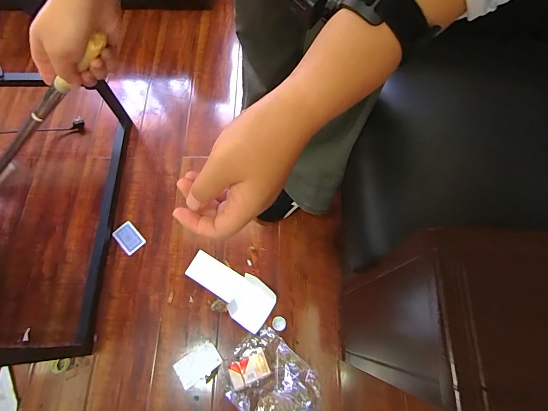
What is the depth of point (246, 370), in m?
0.726
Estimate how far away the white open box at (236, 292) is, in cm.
80.6
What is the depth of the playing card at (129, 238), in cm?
86.5
